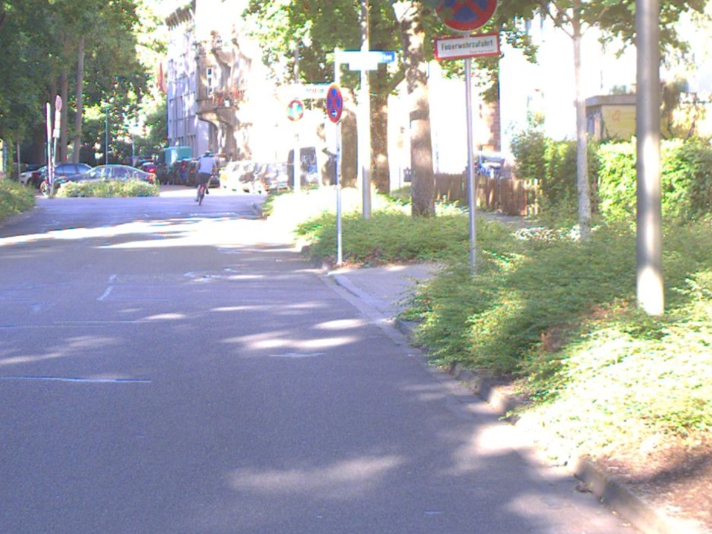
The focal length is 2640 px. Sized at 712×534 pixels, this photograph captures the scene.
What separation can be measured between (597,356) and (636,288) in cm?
326

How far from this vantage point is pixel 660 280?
18363 mm

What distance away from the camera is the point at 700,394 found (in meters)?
13.1

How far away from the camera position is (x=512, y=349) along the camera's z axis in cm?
1823

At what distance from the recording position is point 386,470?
13.2 metres

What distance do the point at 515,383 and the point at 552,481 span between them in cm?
462

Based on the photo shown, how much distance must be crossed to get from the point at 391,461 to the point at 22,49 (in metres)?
57.9

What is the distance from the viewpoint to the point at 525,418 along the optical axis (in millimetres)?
15370

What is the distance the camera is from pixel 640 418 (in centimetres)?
1331

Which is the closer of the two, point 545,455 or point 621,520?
point 621,520

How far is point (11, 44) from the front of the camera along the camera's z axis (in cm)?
6409

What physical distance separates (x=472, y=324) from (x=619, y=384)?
5.82m

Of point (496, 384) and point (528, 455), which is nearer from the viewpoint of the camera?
point (528, 455)

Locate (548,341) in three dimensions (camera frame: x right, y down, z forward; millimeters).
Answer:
(1272, 490, 17608)

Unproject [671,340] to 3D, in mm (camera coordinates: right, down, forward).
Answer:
(1721, 397, 14534)

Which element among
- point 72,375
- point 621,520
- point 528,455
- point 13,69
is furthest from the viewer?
point 13,69

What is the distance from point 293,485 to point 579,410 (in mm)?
2291

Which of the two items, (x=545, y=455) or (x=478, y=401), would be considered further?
(x=478, y=401)

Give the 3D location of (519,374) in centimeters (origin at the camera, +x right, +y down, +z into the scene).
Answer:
(110, 72, 1782)

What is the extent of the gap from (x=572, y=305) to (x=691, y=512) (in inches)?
268

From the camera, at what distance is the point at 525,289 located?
19.6 meters

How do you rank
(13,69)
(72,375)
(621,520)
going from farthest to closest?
1. (13,69)
2. (72,375)
3. (621,520)

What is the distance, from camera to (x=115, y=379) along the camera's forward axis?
739 inches
